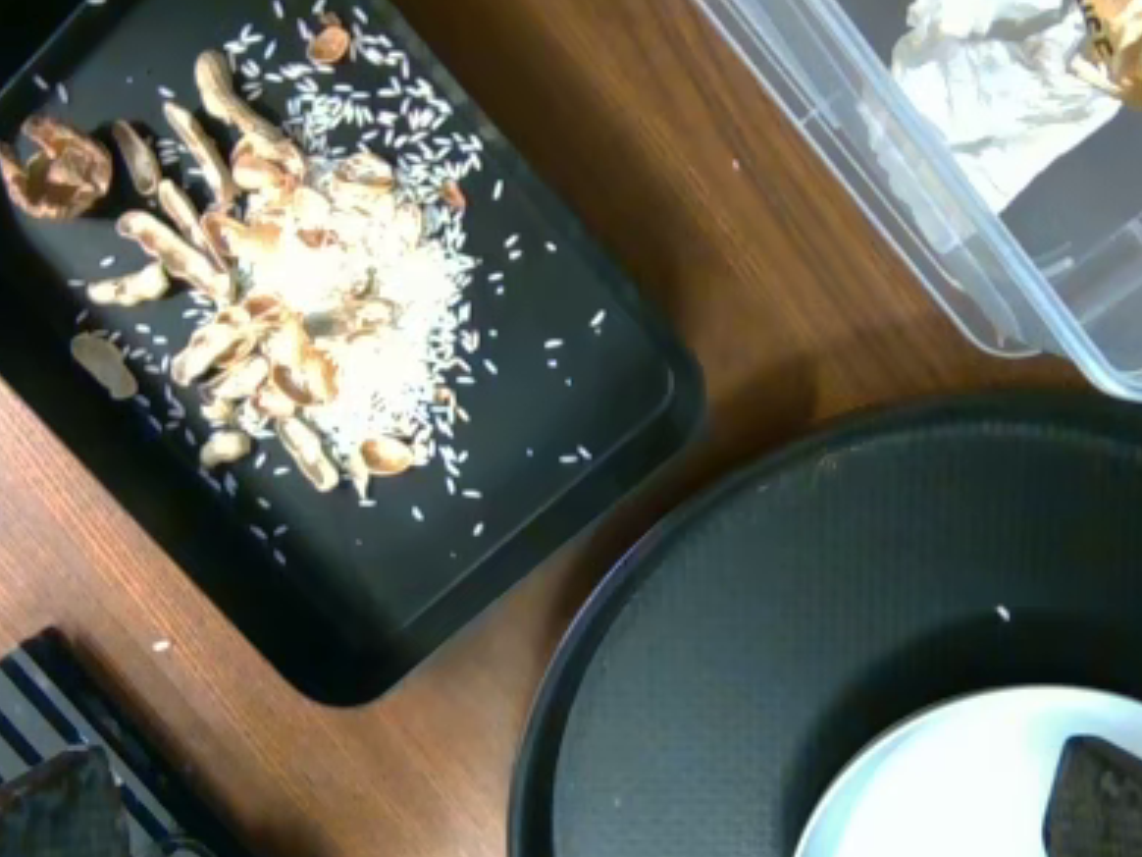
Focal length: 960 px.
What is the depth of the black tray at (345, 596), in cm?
35.2
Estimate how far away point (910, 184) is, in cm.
32.8
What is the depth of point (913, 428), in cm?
34.9
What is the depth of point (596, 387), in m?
0.358
